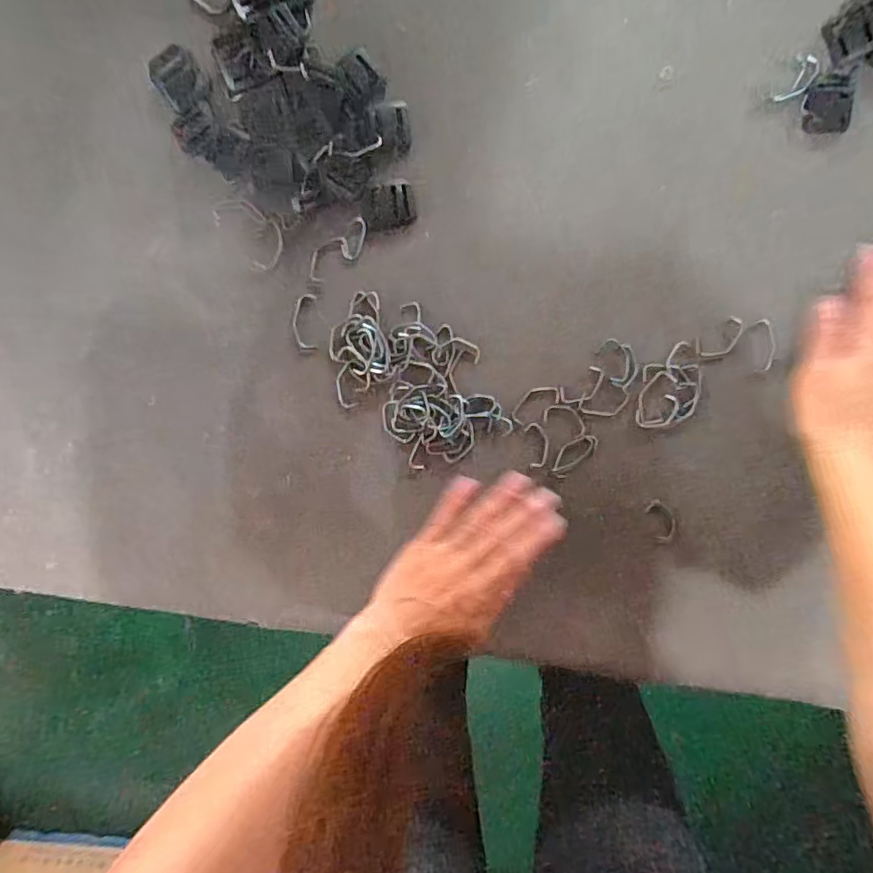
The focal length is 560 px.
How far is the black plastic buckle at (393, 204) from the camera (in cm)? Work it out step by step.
Edge pixels: (363, 209), (416, 209)
True size ≈ 3.6 cm
Size in pixels = 416 − 363 = 53 px
Depth = focal length × true size / size in pixels = 560 × 3.6 / 53 = 38.0 cm
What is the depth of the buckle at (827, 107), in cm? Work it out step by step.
Edge pixels: (827, 73), (827, 134)
True size ≈ 4.2 cm
Size in pixels = 134 − 73 = 61 px
Depth = focal length × true size / size in pixels = 560 × 4.2 / 61 = 38.6 cm
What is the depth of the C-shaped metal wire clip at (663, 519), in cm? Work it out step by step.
Edge pixels: (654, 499), (669, 543)
True size ≈ 3.5 cm
Size in pixels = √((669 − 654)² + (543 − 499)²) = 46 px
Depth = focal length × true size / size in pixels = 560 × 3.5 / 46 = 42.6 cm
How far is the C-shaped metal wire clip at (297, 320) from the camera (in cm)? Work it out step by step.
Edge pixels: (304, 293), (306, 353)
True size ≈ 4.2 cm
Size in pixels = √((306 − 304)² + (353 − 293)²) = 60 px
Depth = focal length × true size / size in pixels = 560 × 4.2 / 60 = 39.2 cm
